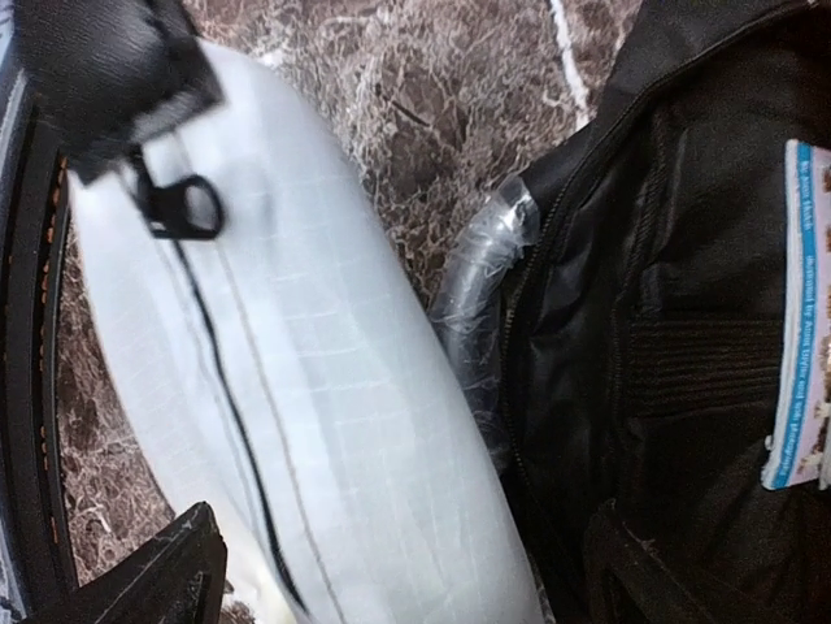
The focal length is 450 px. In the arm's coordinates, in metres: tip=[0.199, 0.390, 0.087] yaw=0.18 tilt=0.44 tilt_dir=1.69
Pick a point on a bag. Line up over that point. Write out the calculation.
Bag: pixel (644, 321)
Where the gripper would land: (401, 450)
Error right in the picture ≈ 0.084 m
Error up in the picture ≈ 0.048 m
Picture right, in the arm's axes = (cos(yaw), sin(yaw)) = (cos(0.18), sin(0.18)) = (0.984, 0.179)
Picture up, in the arm's axes = (-sin(yaw), cos(yaw)) = (-0.179, 0.984)
Move = error right * picture right + error up * picture up = 0.084 * (0.984, 0.179) + 0.048 * (-0.179, 0.984) = (0.074, 0.062) m
Target = tip + move = (0.199, 0.390) + (0.074, 0.062) = (0.273, 0.452) m
Length of the move = sqrt(0.074^2 + 0.062^2) = 0.097 m
Lined up to begin with (within 0.02 m)? 0.097 >= 0.02, so no
